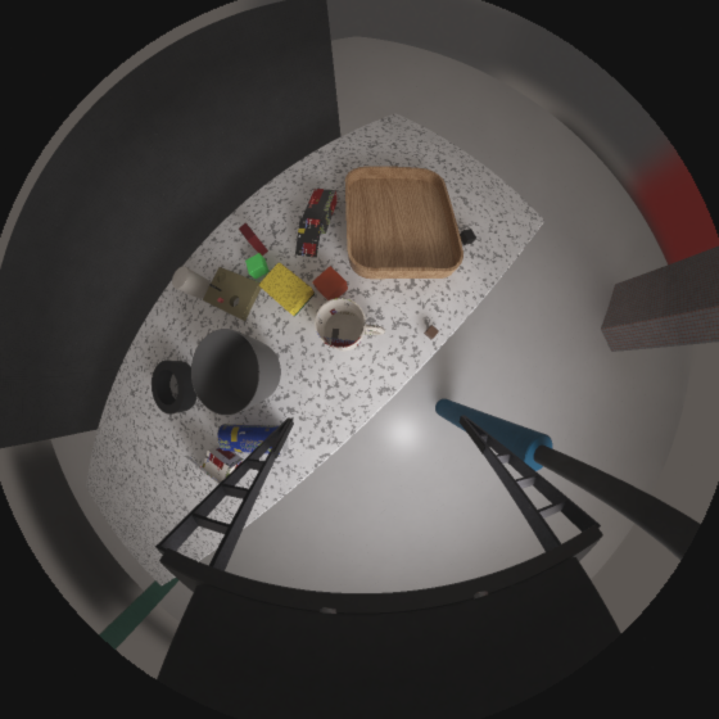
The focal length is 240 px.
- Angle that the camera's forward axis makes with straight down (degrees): 2
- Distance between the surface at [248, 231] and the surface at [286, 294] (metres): 0.149
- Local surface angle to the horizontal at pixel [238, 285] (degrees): 0
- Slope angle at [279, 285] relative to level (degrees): 0
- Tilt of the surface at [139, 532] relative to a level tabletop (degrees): 0
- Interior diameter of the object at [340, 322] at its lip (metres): 0.074
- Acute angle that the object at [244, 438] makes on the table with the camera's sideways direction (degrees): 3
